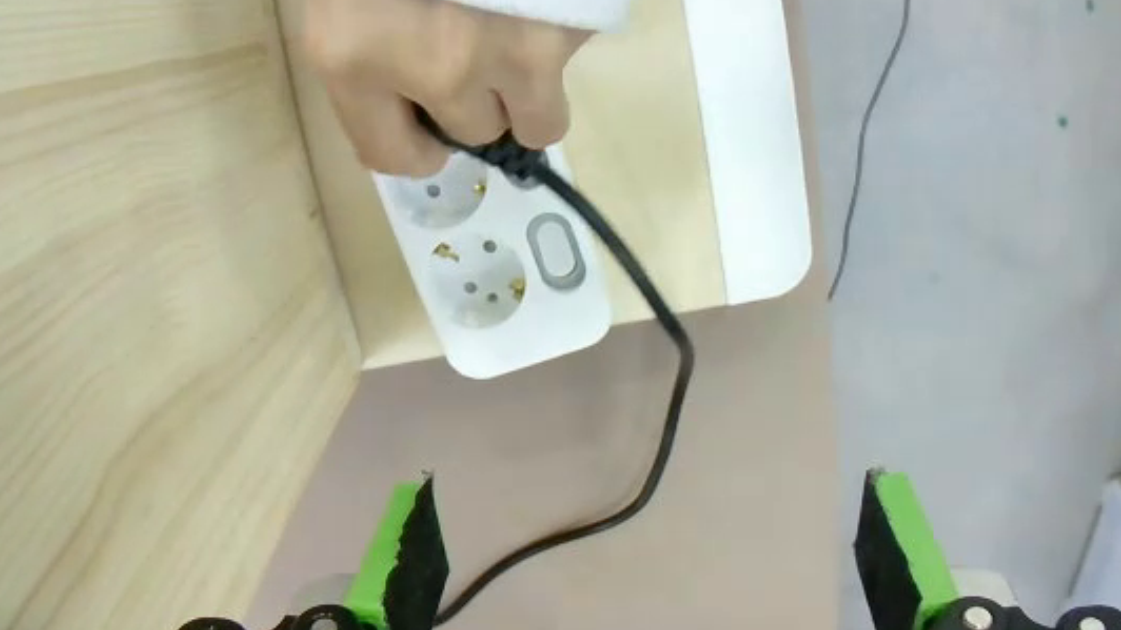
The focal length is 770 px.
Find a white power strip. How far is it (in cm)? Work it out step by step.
Position in the image: (500, 258)
Endpoints: (415, 283), (585, 226)
Size in the image = √((585 - 415)² + (283 - 226)²) = 179 px
True size ≈ 6.9 cm
Depth = focal length · true size / size in the image = 770 · 6.9 / 179 = 29.7 cm
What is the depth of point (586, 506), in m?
0.43
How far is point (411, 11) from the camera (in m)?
0.17
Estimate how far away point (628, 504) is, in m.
0.43
